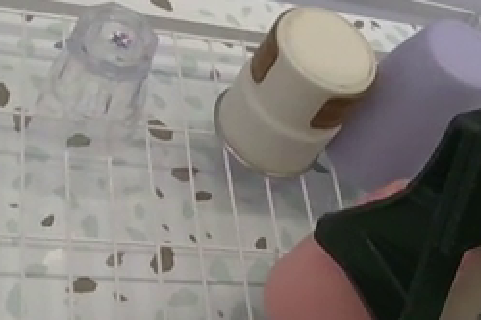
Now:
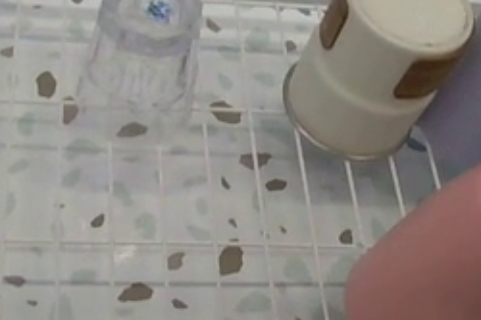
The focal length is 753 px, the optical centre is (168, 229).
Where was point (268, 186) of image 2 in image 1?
[197, 196]
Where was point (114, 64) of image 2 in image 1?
[76, 84]
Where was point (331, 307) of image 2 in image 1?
[251, 303]
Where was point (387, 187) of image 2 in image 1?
[296, 203]
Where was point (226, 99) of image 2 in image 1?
[159, 117]
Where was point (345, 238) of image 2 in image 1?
[260, 244]
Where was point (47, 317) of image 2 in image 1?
[3, 304]
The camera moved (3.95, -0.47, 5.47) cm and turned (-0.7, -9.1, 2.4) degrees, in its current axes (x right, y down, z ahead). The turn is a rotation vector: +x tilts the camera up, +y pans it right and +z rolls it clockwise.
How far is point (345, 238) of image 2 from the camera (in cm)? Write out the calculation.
In image 1: (260, 244)
Lens distortion: small
Corrected for the turn = (260, 244) rotated by (0.7, 9.1, -2.4) degrees = (385, 229)
Parallax in x = 385 - 345 = 40 px
Pixels from centre = 385 - 168 = 217 px
Depth = (focal length · move right - pixels from centre · move ahead) / parallax = (753 · 3.95 - 217 · 5.47) / 40 = (2974.35 - 1186.99) / 40 = 1787.36 / 40 = 44.7 cm
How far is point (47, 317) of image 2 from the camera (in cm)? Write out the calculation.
In image 1: (3, 304)
Lens distortion: small
Corrected for the turn = (3, 304) rotated by (0.7, 9.1, -2.4) degrees = (128, 297)
Parallax in x = 128 - 47 = 81 px
Pixels from centre = 128 - 168 = -40 px
Depth = (focal length · move right - pixels from centre · move ahead) / parallax = (753 · 3.95 - (-40) · 5.47) / 81 = (2974.35 - (-218.8)) / 81 = 3193.15 / 81 = 39.4 cm
